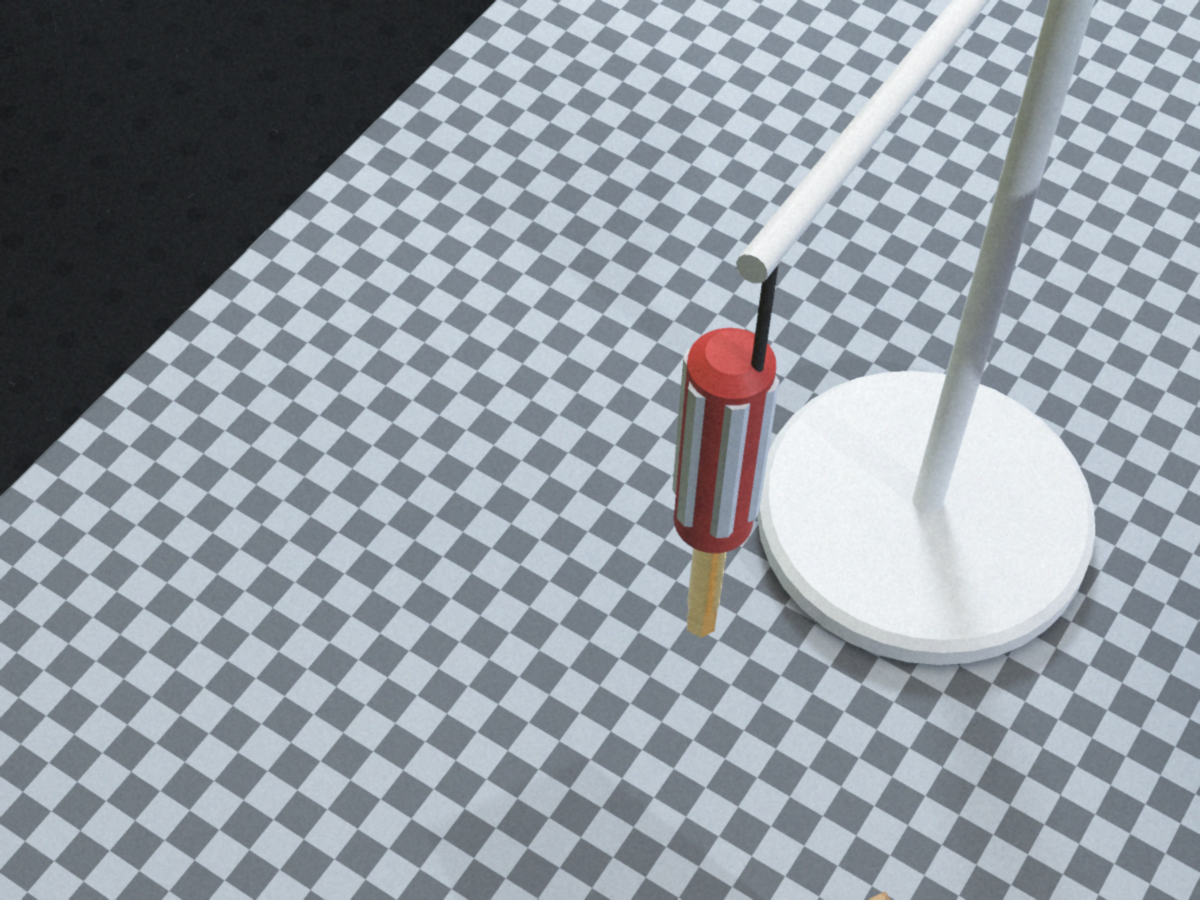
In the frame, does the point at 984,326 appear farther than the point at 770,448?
No

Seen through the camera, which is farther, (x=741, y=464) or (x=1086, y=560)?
(x=1086, y=560)

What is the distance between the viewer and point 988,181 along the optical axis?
2.395 feet

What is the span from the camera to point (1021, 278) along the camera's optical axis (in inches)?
27.66

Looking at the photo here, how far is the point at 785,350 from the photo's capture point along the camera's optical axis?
26.84 inches

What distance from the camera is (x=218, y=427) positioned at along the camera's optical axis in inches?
25.93

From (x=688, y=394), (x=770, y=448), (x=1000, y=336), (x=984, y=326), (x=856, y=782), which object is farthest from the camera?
(x=1000, y=336)

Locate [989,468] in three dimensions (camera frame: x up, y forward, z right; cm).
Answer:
(-0.6, 63.7, 13.1)

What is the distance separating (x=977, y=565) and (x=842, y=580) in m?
0.045

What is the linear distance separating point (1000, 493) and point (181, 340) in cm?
29.3

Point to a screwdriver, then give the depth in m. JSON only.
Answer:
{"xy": [720, 458], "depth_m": 0.341}

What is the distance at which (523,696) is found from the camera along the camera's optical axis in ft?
1.972

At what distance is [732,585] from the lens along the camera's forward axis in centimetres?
62.6

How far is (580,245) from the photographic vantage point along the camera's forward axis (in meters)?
0.708

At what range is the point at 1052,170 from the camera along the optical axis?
734 mm

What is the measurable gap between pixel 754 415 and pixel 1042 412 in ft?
1.177

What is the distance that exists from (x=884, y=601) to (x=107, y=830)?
25.1 cm

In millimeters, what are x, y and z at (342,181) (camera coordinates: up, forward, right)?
(103, 725, -98)
